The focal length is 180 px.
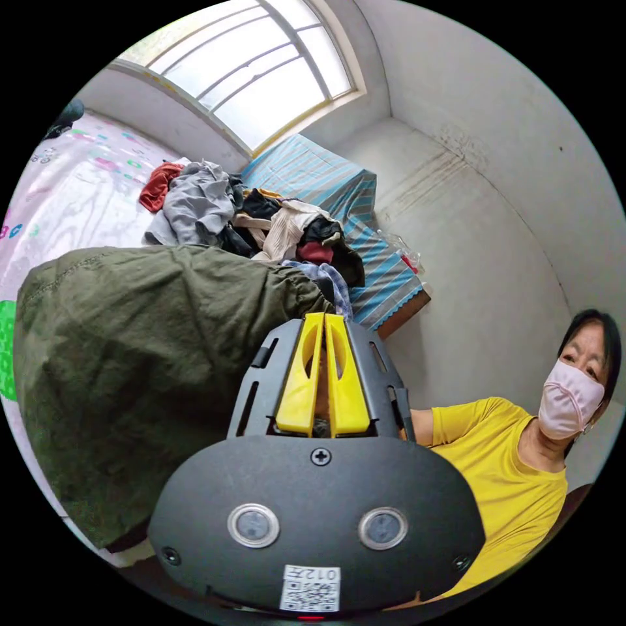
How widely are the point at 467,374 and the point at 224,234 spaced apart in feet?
7.40

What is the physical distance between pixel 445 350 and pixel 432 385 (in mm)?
377

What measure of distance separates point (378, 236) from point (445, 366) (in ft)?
4.57

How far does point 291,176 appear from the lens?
142.9cm

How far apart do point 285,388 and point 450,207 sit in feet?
8.12

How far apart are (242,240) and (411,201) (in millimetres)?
1988

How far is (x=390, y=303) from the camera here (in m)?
1.20

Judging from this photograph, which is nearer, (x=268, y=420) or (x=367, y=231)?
(x=268, y=420)

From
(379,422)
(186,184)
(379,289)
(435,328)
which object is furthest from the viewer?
(435,328)

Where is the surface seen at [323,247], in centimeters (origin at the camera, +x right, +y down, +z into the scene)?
(5.1, -39.2, 97.3)

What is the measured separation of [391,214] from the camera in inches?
68.53

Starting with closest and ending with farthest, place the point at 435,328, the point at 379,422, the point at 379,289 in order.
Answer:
the point at 379,422
the point at 379,289
the point at 435,328

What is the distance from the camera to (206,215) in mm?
540

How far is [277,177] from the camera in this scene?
4.871ft

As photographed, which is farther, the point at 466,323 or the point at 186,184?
the point at 466,323

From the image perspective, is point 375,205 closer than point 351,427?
No

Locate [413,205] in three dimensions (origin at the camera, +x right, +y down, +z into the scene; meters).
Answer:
(1.108, -1.266, 1.652)

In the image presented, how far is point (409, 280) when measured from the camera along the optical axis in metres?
1.18

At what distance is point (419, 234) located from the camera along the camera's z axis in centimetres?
165.1

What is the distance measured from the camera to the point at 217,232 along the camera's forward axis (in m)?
0.54

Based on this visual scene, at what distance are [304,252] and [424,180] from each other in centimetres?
197.0

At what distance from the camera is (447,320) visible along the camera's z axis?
5.089 ft

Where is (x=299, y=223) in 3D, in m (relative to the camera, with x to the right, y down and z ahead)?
(-0.083, -0.526, 0.946)
